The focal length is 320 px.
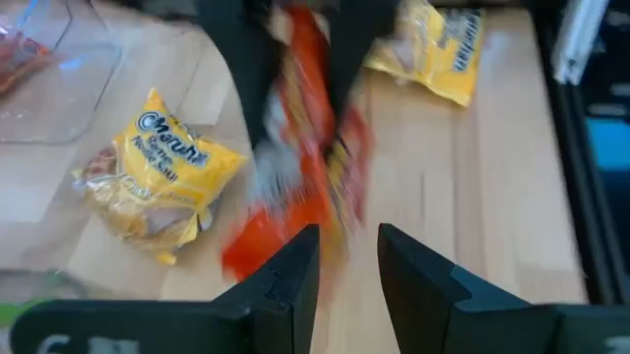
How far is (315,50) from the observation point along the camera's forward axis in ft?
0.478

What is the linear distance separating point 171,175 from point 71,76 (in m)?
0.241

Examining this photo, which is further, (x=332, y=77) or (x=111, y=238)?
(x=111, y=238)

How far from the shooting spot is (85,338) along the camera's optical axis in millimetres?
36

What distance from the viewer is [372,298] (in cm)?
25.2

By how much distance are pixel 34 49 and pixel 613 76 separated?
0.681 meters

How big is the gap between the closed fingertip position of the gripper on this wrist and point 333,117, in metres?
0.064

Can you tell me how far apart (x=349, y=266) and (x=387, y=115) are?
0.154 m

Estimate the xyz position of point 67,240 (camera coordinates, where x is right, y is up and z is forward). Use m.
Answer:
(-0.230, -0.055, 0.290)

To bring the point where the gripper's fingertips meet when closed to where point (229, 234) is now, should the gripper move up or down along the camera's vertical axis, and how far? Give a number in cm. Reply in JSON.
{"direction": "down", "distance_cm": 2.9}

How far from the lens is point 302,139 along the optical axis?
0.484 feet

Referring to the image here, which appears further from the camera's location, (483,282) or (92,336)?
(483,282)

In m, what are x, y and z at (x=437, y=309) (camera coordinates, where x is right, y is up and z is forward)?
(0.024, -0.026, 0.063)

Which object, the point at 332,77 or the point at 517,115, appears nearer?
the point at 332,77

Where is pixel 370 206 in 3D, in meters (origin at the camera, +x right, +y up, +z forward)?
(0.046, -0.023, 0.280)

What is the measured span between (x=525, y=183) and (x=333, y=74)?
226 millimetres

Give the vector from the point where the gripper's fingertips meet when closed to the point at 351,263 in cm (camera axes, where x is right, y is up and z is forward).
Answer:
(1.8, -4.9, 15.4)

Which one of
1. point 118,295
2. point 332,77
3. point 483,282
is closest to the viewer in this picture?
point 483,282

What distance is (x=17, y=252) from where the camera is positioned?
11.36 inches

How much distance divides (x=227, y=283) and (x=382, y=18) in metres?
0.226

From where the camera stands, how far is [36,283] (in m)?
0.275

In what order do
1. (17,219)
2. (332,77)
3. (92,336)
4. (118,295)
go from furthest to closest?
1. (17,219)
2. (118,295)
3. (332,77)
4. (92,336)

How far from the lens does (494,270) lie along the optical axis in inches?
9.92

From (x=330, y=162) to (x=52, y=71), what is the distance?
16.42 inches

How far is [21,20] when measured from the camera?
425 mm

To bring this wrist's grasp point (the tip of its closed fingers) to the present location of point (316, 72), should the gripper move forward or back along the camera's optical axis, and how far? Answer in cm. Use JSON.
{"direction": "forward", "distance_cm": 3.7}

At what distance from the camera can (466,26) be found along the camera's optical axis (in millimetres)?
324
